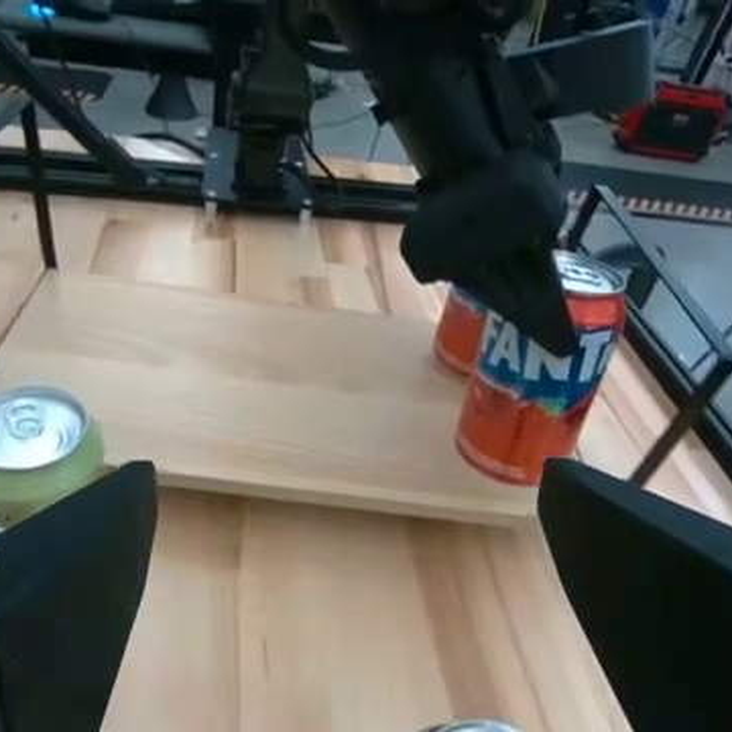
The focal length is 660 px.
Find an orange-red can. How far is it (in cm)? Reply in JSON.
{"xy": [531, 389], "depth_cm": 33.3}
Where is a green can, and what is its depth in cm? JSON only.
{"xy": [29, 456], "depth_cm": 28.7}
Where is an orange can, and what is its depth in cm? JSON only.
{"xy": [458, 328], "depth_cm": 46.9}
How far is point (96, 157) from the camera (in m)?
0.703
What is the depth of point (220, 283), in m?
0.627
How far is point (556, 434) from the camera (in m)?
0.345
